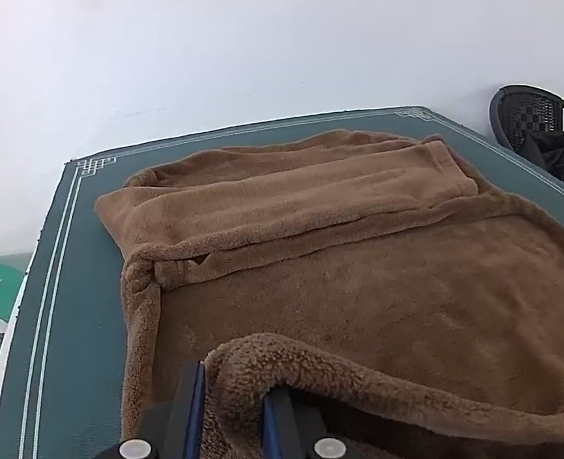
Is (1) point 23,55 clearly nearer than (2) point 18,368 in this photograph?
No

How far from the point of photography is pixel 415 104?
855mm

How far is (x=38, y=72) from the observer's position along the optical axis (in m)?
0.569

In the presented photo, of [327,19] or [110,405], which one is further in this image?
[327,19]

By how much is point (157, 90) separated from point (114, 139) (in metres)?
0.120

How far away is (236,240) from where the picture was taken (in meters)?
0.352

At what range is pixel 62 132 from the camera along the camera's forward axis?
637 millimetres

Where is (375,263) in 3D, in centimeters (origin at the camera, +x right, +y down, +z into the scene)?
(8.7, 3.0, 36.2)

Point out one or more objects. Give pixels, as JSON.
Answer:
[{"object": "counter", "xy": [66, 320]}]

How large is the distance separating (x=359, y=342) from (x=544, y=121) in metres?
1.098

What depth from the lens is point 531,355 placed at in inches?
10.19

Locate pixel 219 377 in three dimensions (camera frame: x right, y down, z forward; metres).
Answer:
(-0.016, 0.040, 0.101)

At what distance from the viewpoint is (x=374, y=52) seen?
76.5cm

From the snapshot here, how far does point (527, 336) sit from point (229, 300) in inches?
10.00

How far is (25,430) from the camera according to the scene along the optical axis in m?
0.219

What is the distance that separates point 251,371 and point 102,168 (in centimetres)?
59.9

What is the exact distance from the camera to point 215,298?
323mm

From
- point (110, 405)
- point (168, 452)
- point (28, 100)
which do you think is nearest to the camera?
point (168, 452)
